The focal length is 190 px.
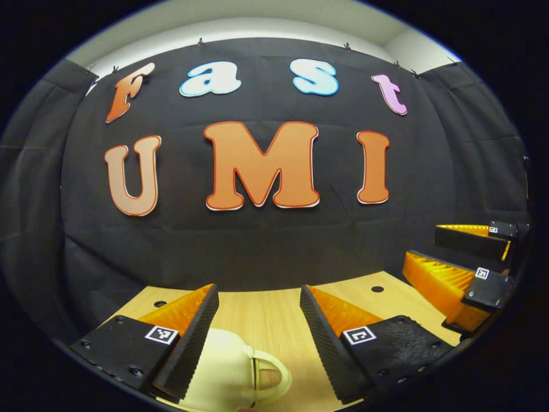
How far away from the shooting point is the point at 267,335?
42.7 cm

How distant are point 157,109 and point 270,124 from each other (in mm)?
436

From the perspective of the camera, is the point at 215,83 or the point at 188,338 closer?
the point at 188,338

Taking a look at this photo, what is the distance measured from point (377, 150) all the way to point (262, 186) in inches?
19.44

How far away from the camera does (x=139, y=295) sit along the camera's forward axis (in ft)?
1.87

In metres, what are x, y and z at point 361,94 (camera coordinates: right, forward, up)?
(0.380, 0.571, 0.530)

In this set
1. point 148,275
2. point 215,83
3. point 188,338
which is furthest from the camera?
point 148,275

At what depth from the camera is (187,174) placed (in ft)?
1.82

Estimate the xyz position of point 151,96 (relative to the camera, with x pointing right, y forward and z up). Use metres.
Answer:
(-0.467, 0.470, 0.498)

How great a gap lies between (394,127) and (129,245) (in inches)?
50.46

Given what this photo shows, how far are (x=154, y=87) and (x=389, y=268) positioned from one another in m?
1.43

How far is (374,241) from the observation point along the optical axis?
2.318 ft

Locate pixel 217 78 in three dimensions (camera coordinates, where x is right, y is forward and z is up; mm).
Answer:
(-199, 501, 547)

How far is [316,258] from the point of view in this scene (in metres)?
0.68

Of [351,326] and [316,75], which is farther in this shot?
[316,75]

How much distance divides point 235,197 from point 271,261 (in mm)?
304

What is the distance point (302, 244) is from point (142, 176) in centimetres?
65.8

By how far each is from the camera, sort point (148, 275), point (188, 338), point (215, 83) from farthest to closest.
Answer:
1. point (148, 275)
2. point (215, 83)
3. point (188, 338)

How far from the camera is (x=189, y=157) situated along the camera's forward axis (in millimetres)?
544

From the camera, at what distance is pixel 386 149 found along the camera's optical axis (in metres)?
0.63

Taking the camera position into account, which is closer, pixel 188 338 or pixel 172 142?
pixel 188 338

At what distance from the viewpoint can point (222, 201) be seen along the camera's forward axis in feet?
1.93

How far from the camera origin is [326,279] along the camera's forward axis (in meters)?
0.72
